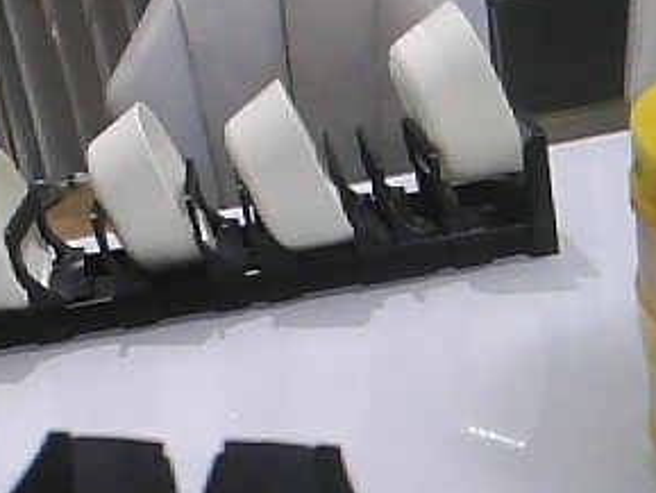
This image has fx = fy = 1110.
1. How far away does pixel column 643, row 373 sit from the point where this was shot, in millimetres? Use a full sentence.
From the lens, pixel column 643, row 373 is about 556 millimetres away.
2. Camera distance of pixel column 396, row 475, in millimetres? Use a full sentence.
The distance between the lens and pixel column 396, row 475 is 499 millimetres.
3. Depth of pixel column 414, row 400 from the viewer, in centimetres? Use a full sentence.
Pixel column 414, row 400 sits 56.3 centimetres from the camera.
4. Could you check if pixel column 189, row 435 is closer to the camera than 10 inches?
Nope
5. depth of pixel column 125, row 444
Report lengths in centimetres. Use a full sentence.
Relative to the camera, pixel column 125, row 444 sits at a depth of 12.1 centimetres.
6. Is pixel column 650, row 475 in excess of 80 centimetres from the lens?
Nope
